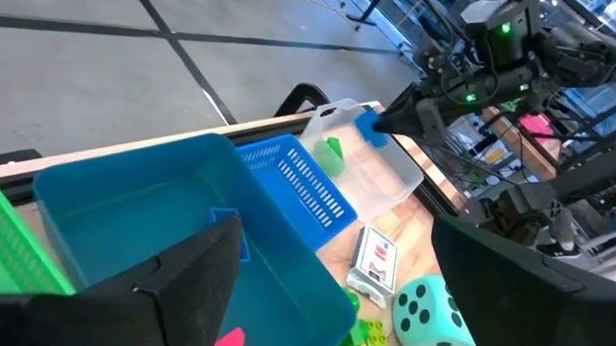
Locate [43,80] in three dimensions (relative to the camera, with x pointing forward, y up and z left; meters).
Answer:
(1.336, 0.384, 1.100)

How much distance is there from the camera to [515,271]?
6.9 cm

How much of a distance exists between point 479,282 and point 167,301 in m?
0.074

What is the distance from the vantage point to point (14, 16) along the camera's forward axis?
1.453 meters

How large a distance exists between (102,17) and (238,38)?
89.4 cm

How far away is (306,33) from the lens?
316.3 centimetres

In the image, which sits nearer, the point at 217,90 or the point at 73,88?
the point at 73,88

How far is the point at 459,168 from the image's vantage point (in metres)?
2.575

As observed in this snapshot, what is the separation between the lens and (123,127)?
1.409m

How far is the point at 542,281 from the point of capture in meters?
0.063

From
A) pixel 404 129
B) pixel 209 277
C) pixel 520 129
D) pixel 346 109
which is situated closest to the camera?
pixel 209 277

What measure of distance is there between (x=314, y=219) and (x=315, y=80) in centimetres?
235.3

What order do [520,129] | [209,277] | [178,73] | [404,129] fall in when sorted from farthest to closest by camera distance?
[178,73], [520,129], [404,129], [209,277]

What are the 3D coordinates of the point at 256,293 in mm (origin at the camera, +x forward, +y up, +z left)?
(349, -131, 55)

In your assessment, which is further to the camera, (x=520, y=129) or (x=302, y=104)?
(x=520, y=129)

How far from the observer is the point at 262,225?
1.209 feet

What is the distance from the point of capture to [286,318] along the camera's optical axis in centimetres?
34.7

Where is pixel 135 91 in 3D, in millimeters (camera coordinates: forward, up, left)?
(1567, 398, 842)

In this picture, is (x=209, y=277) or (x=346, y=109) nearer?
(x=209, y=277)

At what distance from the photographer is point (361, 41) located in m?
3.947

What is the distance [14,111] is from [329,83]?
208.5 centimetres

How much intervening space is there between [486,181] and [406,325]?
2.629 meters

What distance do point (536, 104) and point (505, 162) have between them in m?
2.674
